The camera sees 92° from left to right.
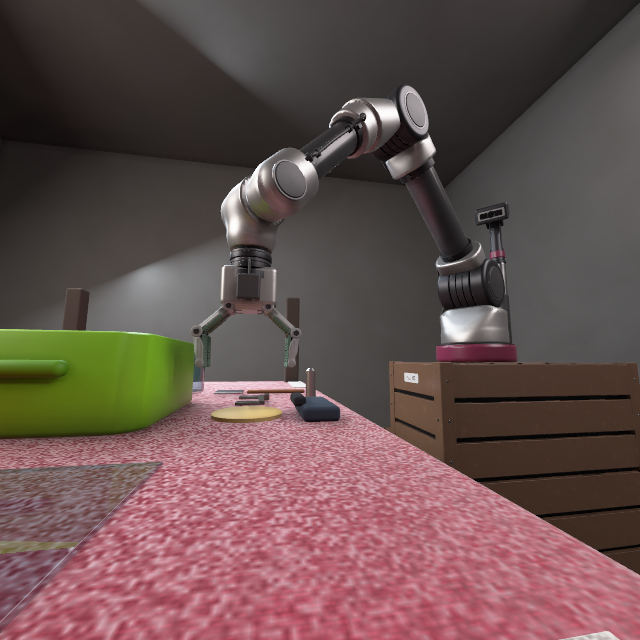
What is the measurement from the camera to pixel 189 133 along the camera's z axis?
1944 millimetres

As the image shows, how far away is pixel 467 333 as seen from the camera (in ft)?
2.351

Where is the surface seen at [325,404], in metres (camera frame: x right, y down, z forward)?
(0.008, 0.116, 0.422)

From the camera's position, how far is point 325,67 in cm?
150.1

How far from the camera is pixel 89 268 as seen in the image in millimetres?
2007

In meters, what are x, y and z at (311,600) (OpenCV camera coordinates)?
(-0.003, 0.094, 0.103)

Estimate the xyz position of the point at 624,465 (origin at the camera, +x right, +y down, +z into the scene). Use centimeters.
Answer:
(66.5, 31.8, 67.0)

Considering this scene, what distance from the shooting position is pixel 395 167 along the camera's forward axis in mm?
664

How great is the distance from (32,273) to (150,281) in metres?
0.693

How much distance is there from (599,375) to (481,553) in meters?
0.791

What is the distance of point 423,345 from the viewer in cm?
235.9

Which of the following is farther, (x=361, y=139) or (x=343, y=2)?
(x=343, y=2)

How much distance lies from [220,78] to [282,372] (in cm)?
171.6

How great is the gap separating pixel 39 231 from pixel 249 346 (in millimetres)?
1530

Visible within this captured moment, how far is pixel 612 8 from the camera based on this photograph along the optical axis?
1.243m

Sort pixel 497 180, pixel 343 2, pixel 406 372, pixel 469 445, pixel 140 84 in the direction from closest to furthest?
pixel 469 445 < pixel 406 372 < pixel 343 2 < pixel 140 84 < pixel 497 180

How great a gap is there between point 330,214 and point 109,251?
155.6 cm

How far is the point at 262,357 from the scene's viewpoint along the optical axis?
213.2 centimetres

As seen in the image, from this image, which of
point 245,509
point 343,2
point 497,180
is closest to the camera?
point 245,509

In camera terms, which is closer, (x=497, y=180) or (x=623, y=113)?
(x=623, y=113)

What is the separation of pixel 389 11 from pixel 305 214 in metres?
1.227

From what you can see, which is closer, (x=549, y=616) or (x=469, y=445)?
(x=549, y=616)

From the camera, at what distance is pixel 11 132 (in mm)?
1945
